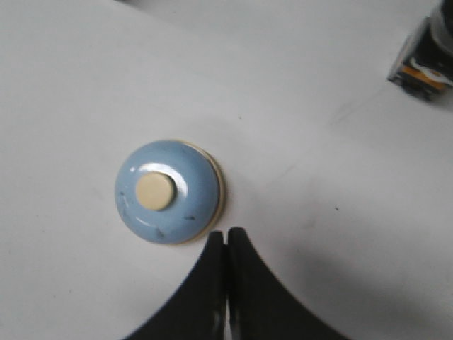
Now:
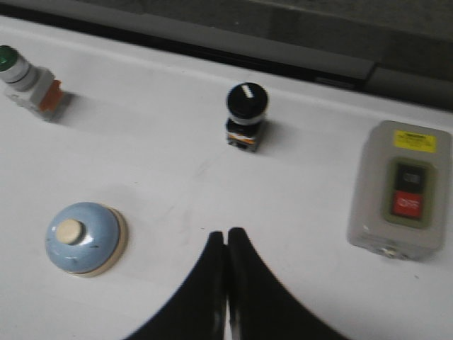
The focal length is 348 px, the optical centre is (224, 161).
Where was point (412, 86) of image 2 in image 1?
out of view
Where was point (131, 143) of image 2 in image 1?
[238, 56]
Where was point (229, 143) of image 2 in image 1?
[391, 79]
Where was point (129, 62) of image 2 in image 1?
out of view
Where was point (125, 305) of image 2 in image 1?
hidden
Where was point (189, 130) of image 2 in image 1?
[330, 49]
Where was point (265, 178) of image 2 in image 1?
[442, 146]
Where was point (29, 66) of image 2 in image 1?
out of view
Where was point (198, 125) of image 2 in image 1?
[346, 42]
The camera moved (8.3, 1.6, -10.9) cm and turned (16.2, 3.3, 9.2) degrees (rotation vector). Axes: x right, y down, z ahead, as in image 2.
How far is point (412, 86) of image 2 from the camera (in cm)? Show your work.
In image 1: out of view, so can't triangulate
Depth by eye: about 33.5 cm
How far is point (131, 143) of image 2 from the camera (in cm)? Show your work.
In image 1: (238, 56)
Lens distortion: small
With the camera's turn undone = (238, 56) rotated by (-16.2, -3.3, -9.2) degrees = (209, 158)
Disparity in x = 209 - 131 = 78 px
Pixels from centre = 209 - 224 = -15 px
Depth = (focal length * move right - pixels from centre * move ahead) / disparity = (348 * 8.3 - (-15) * (-10.9)) / 78 = (2888.4 - 163.5) / 78 = 2724.9 / 78 = 34.9 cm
